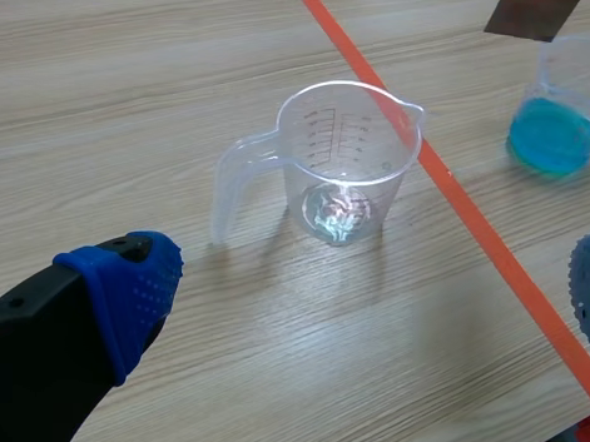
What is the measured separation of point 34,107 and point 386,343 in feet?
1.157

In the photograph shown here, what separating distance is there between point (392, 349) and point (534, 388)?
0.317 feet

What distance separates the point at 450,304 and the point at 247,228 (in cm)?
15.9

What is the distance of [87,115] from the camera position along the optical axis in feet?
1.429

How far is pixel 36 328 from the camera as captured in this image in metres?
0.077

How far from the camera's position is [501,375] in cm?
31.4

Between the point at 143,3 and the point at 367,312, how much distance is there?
16.28 inches

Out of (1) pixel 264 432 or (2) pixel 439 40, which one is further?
(2) pixel 439 40

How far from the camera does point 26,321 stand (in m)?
0.075

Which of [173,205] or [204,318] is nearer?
[204,318]

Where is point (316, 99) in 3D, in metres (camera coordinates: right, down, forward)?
(0.015, -0.085, 0.346)

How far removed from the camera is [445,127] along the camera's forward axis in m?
0.451

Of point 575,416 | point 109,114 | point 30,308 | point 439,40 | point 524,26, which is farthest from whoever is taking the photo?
point 439,40

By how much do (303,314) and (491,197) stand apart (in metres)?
0.193

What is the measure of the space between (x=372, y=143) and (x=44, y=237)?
245 millimetres

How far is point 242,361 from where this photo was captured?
0.315 meters

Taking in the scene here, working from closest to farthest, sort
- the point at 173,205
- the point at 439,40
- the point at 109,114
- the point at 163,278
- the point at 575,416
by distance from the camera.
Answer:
the point at 163,278, the point at 575,416, the point at 173,205, the point at 109,114, the point at 439,40

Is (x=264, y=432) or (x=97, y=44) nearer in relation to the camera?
(x=264, y=432)

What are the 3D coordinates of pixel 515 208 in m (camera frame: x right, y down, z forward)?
(0.184, -0.011, 0.398)

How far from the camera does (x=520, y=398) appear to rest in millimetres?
305

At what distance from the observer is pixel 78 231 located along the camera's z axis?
1.203 feet

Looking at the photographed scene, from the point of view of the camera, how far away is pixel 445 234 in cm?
37.8

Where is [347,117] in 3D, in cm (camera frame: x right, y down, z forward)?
(3.9, -7.5, 35.7)
